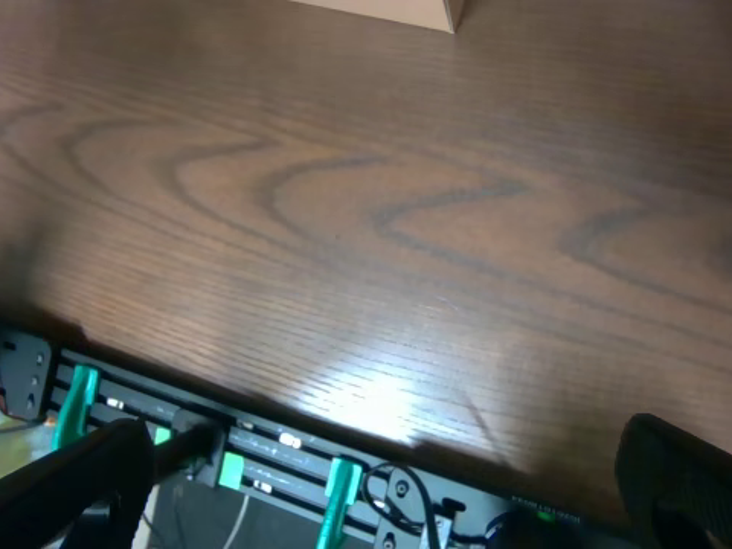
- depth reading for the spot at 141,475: 94 mm
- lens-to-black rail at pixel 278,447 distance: 366 mm
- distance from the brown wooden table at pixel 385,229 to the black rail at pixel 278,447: 179 mm
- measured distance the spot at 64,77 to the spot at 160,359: 275 mm
